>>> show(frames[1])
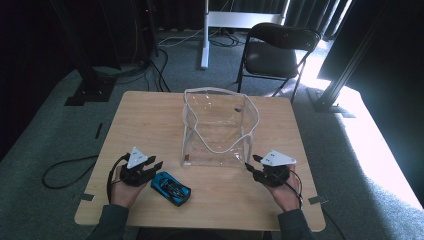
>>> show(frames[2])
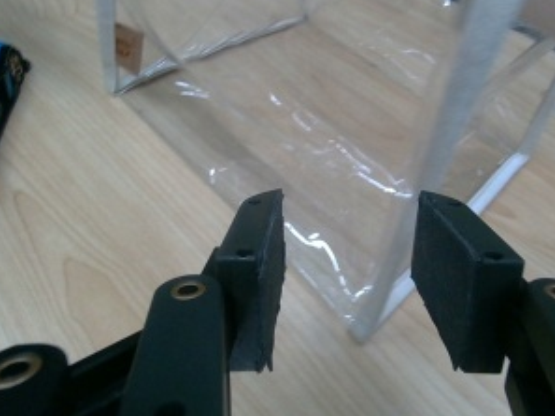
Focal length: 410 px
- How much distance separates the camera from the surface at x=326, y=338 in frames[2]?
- 199 mm
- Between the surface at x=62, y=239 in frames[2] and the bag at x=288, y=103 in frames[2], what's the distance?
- 179 mm
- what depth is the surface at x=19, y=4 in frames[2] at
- 371 mm
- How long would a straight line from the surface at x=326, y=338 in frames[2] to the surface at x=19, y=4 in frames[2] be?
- 387 mm
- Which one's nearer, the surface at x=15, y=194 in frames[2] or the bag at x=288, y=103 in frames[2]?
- the surface at x=15, y=194 in frames[2]
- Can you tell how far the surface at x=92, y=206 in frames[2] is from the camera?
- 241 mm
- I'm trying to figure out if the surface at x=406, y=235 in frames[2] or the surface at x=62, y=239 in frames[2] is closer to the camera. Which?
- the surface at x=406, y=235 in frames[2]
